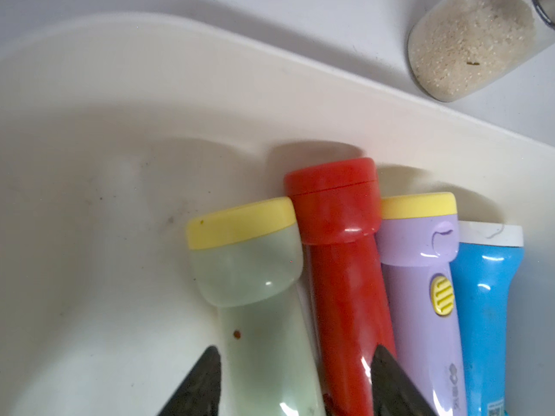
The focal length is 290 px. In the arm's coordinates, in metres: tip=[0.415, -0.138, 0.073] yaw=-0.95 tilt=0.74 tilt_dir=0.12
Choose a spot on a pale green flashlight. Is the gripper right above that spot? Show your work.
Pale green flashlight: at (244, 272)
Where the gripper would land: (275, 341)
Error right in the image ≈ -0.012 m
Error up in the image ≈ 0.025 m
Image right, in the arm's axes = (cos(yaw), sin(yaw)) = (cos(-0.95), sin(-0.95)) = (0.582, -0.813)
Image up, in the arm's axes = (-sin(yaw), cos(yaw)) = (0.813, 0.582)
Move = error right × image right + error up × image up = -0.012 × (0.582, -0.813) + 0.025 × (0.813, 0.582) = (0.013, 0.024) m
New position = tip + move = (0.415, -0.138) + (0.013, 0.024) = (0.428, -0.114) m
Length of the move = √(0.013² + 0.024²) = 0.027 m
Lined up (within 0.02 m)? 0.027 ≥ 0.02, so no
